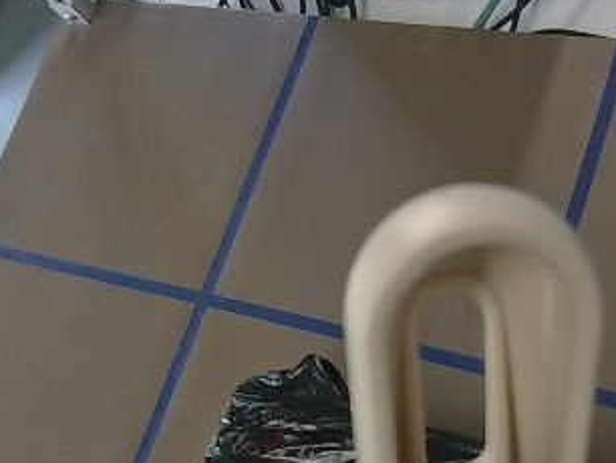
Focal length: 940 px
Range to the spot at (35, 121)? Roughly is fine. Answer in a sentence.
In this image, the depth of the spot at (35, 121) is roughly 32 inches.
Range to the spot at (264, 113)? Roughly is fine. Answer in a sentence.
In this image, the depth of the spot at (264, 113) is roughly 28 inches.
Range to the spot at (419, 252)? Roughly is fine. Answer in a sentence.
In this image, the depth of the spot at (419, 252) is roughly 4 inches.
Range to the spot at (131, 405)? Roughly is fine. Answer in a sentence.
In this image, the depth of the spot at (131, 405) is roughly 26 inches.
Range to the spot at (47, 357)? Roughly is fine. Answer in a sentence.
In this image, the depth of the spot at (47, 357) is roughly 28 inches.
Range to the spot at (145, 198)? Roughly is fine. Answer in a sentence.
In this image, the depth of the spot at (145, 198) is roughly 29 inches.
